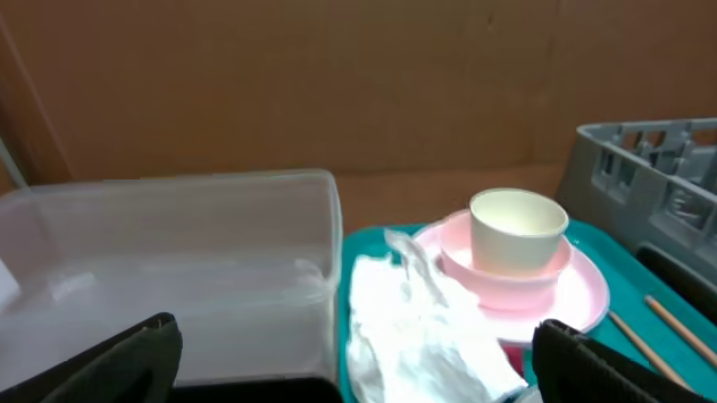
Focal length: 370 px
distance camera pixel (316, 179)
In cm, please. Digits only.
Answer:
37.4
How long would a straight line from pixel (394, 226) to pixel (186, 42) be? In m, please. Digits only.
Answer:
0.406
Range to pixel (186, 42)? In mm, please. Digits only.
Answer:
540
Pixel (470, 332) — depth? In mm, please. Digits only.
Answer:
250
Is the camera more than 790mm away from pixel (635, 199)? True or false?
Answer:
false
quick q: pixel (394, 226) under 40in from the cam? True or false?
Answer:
true
